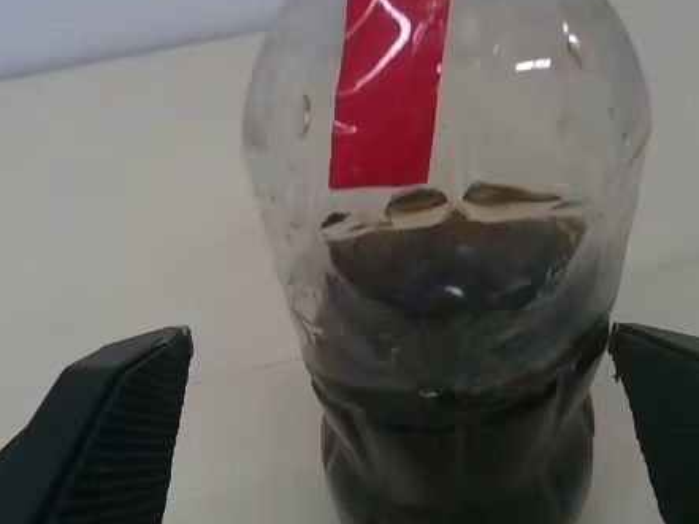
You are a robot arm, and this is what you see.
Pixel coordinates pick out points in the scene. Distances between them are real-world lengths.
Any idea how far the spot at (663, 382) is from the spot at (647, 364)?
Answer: About 0.5 centimeters.
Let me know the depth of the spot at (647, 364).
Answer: About 9.0 centimeters.
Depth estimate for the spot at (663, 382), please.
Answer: About 8.6 centimeters.
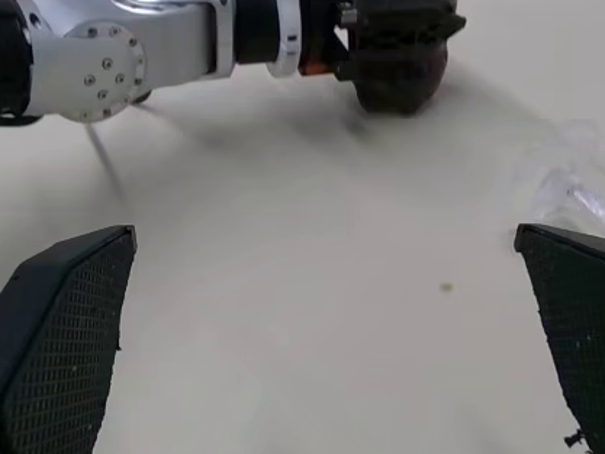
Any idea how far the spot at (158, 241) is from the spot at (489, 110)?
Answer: About 23.6 centimeters.
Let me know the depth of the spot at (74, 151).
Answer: About 38.3 centimeters.
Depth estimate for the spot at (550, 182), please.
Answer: About 34.4 centimeters.
